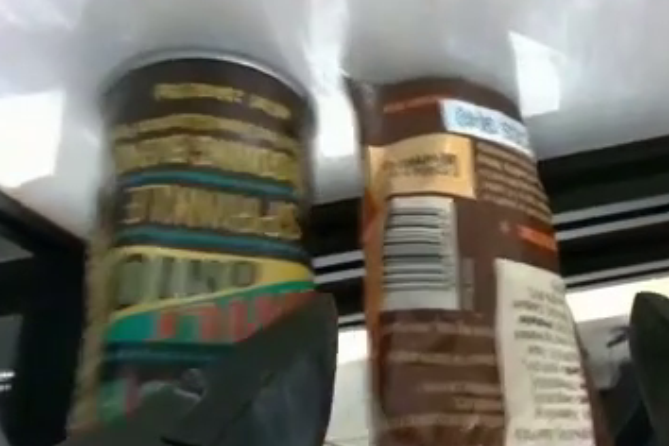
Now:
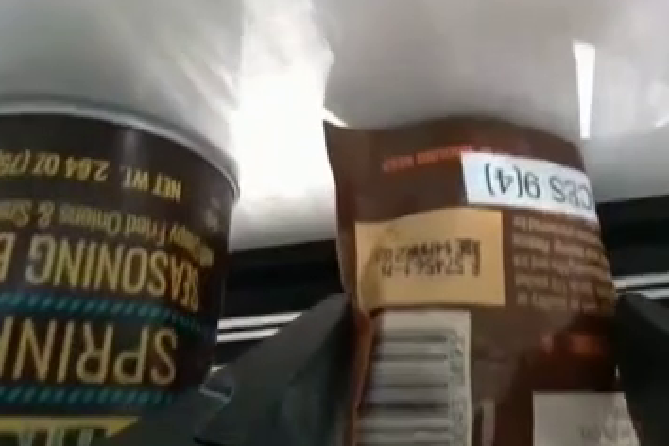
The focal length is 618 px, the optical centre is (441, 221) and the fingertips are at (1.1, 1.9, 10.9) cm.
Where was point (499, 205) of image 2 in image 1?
[468, 134]
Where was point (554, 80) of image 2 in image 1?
[500, 55]
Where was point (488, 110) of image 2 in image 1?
[456, 74]
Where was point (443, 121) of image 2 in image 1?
[426, 80]
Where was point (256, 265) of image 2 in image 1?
[321, 213]
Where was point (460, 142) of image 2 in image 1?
[439, 93]
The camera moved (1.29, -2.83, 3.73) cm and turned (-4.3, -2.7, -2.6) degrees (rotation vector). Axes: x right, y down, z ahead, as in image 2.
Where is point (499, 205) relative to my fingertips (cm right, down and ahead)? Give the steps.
Match in image 1: (468, 134)
Lens distortion: small
With the camera's turn undone = (468, 134) rotated by (4.3, 2.7, 2.6) degrees = (503, 88)
Shift in y = 88 - 205 = -117 px
Pixels from centre = 88 - 221 = -133 px
Depth = (focal length × move down - pixels from centre × move ahead) / shift = (618 × (-2.83) - (-133) × 3.73) / (-117) = (-1748.94 - (-496.09)) / (-117) = -1252.85 / (-117) = 10.7 cm
Right of the camera = (x - centre x) × depth / focal length = (499 - 441) × 10.7 / 618 = 1.0 cm
Down from the camera = (y - centre y) × depth / focal length = (205 - 221) × 10.7 / 618 = -0.3 cm
Offset = (right, down, depth) - fingertips = (1.0, -0.3, 10.7) - (1.1, 1.9, 10.9) = (-0.1, -2.2, -0.2) cm
Is that point where the fingertips would close? no
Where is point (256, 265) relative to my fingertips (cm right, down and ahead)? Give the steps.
Match in image 1: (321, 213)
Lens distortion: small
With the camera's turn undone = (321, 213) rotated by (4.3, 2.7, 2.6) degrees = (352, 162)
Shift in y = 162 - 265 = -103 px
Pixels from centre = 162 - 221 = -59 px
Depth = (focal length × move down - pixels from centre × move ahead) / shift = (618 × (-2.83) - (-59) × 3.73) / (-103) = (-1748.94 - (-220.07)) / (-103) = -1528.87 / (-103) = 14.8 cm
Right of the camera = (x - centre x) × depth / focal length = (256 - 441) × 14.8 / 618 = -4.4 cm
Down from the camera = (y - centre y) × depth / focal length = (265 - 221) × 14.8 / 618 = 1.1 cm
Offset = (right, down, depth) - fingertips = (-4.4, 1.1, 14.8) - (1.1, 1.9, 10.9) = (-5.5, -0.8, 3.9) cm
Is that point where the fingertips would close? no
